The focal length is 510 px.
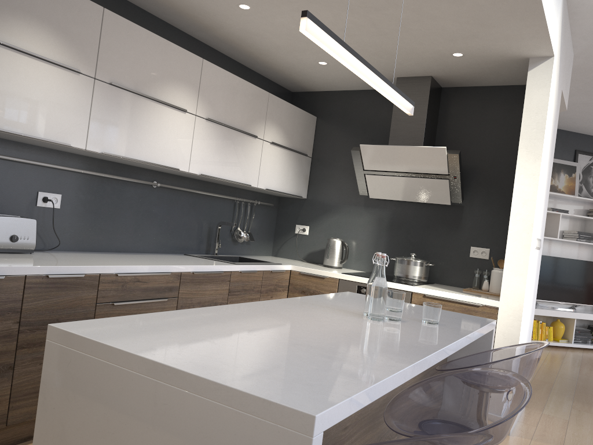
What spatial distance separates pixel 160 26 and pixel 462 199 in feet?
8.60

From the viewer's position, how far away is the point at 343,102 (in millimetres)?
4823

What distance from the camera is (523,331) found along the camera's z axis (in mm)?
3489

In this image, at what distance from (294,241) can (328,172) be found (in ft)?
2.42

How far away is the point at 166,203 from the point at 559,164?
5803 millimetres

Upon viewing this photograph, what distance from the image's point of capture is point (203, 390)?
106cm

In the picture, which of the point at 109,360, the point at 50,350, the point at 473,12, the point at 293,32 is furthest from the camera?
the point at 293,32

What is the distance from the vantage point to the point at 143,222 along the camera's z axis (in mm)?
3658

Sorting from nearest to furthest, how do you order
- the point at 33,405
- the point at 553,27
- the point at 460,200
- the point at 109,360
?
the point at 109,360 < the point at 33,405 < the point at 553,27 < the point at 460,200

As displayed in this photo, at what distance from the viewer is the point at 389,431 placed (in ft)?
6.26

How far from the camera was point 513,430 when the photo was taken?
11.3 ft

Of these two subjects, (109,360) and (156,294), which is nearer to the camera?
(109,360)

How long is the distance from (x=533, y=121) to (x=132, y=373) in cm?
314

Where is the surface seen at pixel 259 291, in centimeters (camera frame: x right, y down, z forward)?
(-28, 53, 393)

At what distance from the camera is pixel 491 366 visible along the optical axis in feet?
6.50

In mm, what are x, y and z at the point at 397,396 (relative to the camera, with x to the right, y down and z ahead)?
(359, 618, 1824)

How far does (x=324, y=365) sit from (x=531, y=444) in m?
2.63

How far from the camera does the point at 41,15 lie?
8.35ft

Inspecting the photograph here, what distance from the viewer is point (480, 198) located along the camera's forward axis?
413cm

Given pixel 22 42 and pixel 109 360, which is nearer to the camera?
pixel 109 360

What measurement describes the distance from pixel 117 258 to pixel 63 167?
24.5 inches

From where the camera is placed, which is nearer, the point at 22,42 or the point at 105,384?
the point at 105,384

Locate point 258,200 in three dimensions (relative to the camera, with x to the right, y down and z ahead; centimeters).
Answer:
(-36, -20, 483)
